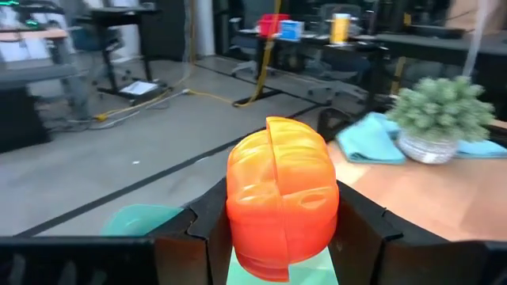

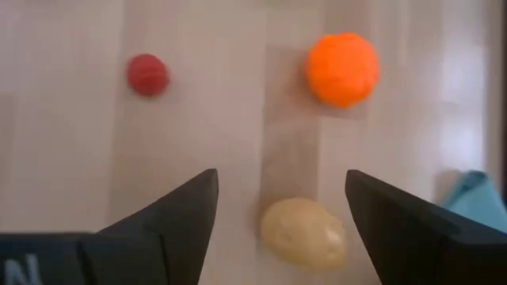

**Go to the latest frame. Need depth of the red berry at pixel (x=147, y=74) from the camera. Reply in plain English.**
The distance from the camera to the red berry at pixel (x=147, y=74) comes out to 0.137 m.

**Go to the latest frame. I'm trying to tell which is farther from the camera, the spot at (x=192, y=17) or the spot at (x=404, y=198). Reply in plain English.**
Of the spot at (x=192, y=17) and the spot at (x=404, y=198), the more distant from the viewpoint is the spot at (x=192, y=17).

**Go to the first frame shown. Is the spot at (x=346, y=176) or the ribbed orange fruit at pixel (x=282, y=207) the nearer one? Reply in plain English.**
Comparing the spot at (x=346, y=176) and the ribbed orange fruit at pixel (x=282, y=207), the smaller distance from the camera belongs to the ribbed orange fruit at pixel (x=282, y=207).

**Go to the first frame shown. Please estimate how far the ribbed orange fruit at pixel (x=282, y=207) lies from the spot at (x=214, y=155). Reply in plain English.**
The real-world distance between the ribbed orange fruit at pixel (x=282, y=207) and the spot at (x=214, y=155) is approximately 1.986 m.

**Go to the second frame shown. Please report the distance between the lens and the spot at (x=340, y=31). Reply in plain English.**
In camera coordinates, the spot at (x=340, y=31) has a depth of 0.215 m.

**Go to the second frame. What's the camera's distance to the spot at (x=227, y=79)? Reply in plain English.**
The depth at the spot at (x=227, y=79) is 0.176 m.

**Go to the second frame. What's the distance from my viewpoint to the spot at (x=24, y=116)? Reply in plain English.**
From the lens, the spot at (x=24, y=116) is about 0.133 m away.

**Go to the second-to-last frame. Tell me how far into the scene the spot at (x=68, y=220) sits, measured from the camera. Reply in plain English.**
The camera is separated from the spot at (x=68, y=220) by 1.458 m.

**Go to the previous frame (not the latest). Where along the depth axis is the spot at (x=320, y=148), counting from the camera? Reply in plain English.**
The spot at (x=320, y=148) is at a depth of 0.088 m.

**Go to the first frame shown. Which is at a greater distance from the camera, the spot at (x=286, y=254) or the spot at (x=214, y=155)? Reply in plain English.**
Looking at the spot at (x=286, y=254) and the spot at (x=214, y=155), the one further back is the spot at (x=214, y=155).

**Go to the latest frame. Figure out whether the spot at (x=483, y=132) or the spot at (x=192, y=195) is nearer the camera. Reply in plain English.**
Of the spot at (x=192, y=195) and the spot at (x=483, y=132), the shallower in depth is the spot at (x=192, y=195).

